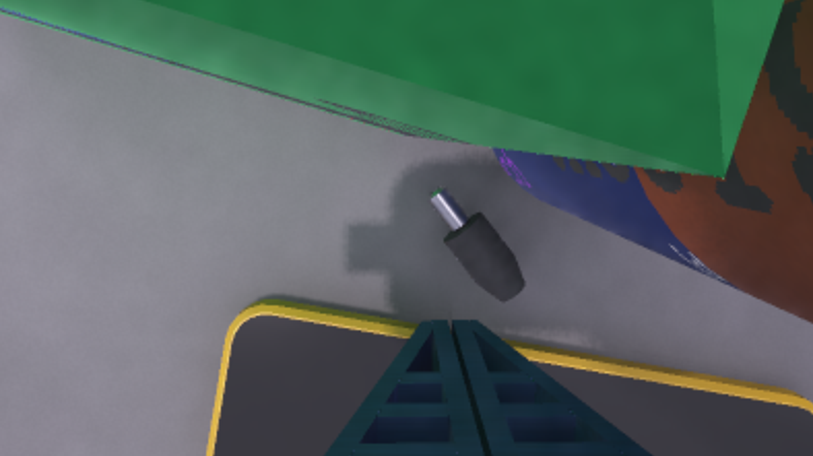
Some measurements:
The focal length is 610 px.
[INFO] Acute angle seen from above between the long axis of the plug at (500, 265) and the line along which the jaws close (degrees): 52°
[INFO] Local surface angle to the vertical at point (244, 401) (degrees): 90°
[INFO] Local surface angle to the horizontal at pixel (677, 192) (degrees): 90°
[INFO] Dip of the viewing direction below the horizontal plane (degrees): 81°
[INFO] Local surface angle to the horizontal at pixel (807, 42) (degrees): 90°
